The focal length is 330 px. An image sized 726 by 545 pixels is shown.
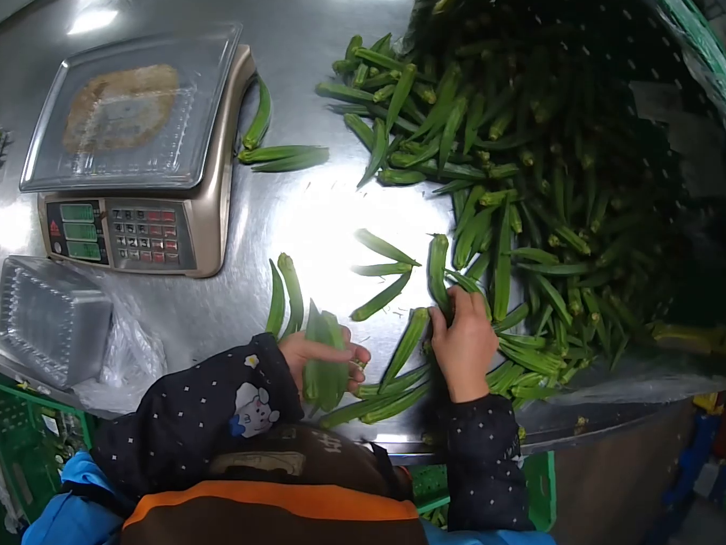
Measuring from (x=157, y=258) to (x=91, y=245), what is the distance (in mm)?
133

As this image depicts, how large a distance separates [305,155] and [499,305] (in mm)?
343

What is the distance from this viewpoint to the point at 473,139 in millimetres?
383

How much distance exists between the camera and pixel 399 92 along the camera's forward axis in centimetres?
40.4

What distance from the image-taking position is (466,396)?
1.169 ft

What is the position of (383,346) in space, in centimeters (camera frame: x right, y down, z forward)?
(2.9, 10.1, 44.4)

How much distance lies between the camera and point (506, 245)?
1.397 feet

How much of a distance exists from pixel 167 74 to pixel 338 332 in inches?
15.60

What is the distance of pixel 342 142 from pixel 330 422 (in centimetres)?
39.4

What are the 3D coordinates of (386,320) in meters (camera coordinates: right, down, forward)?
(0.032, 0.066, 0.448)

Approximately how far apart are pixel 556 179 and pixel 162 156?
49.5cm

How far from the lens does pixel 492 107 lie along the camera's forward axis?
15.08 inches

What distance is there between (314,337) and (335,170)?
0.24 metres

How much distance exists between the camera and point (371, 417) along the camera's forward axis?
41.5 centimetres

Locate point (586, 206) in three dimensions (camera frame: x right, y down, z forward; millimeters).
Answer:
(306, -91, 367)

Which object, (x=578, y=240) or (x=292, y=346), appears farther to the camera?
(x=578, y=240)

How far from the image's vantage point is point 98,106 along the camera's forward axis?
299 mm

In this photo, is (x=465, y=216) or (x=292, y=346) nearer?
(x=292, y=346)

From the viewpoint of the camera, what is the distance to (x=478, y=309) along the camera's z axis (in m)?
0.39

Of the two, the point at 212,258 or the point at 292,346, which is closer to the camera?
the point at 292,346

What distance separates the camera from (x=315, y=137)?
0.45 meters
